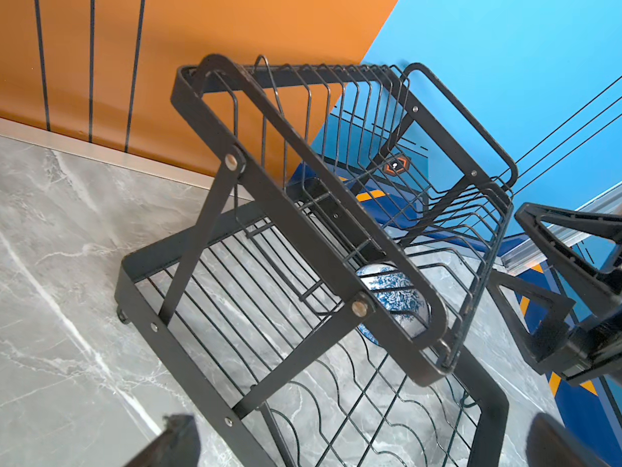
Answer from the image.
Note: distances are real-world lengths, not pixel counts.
The direct distance between the spot at (7,436) and the spot at (281,211) works out to 27cm.
The camera sees the spot at (400,182) at a depth of 54cm.
The spot at (238,413) appears at a camera distance of 30cm.
A string stretched from the spot at (117,196) to the spot at (40,380) would measure 18cm.
In this photo, of the spot at (7,436) and the spot at (352,29), the more distant one is the spot at (352,29).
From the viewpoint of this photo, the spot at (281,211) is 19cm away.
